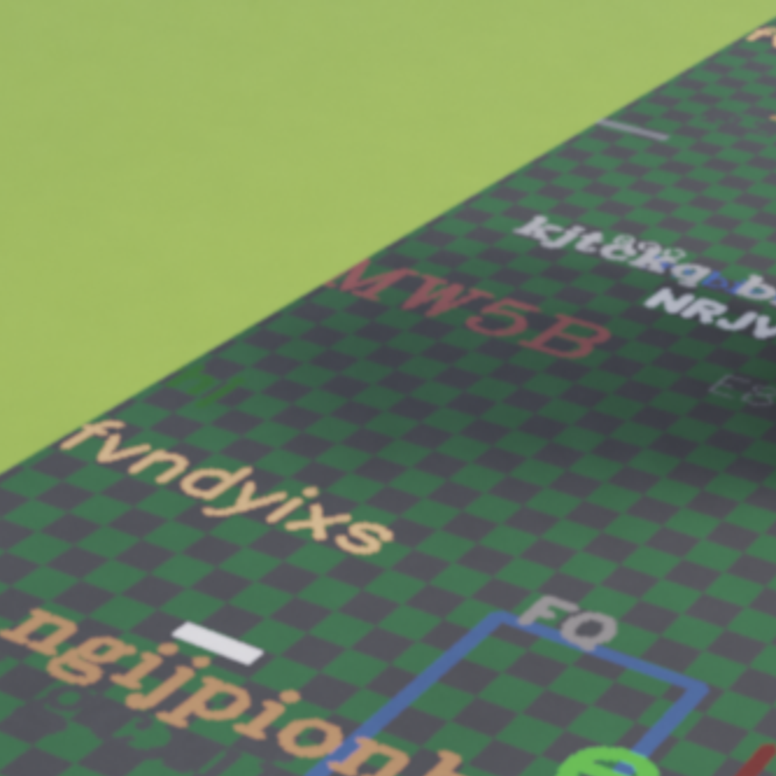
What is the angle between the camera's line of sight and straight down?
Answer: approx. 63°
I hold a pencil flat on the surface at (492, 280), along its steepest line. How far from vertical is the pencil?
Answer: approx. 90°
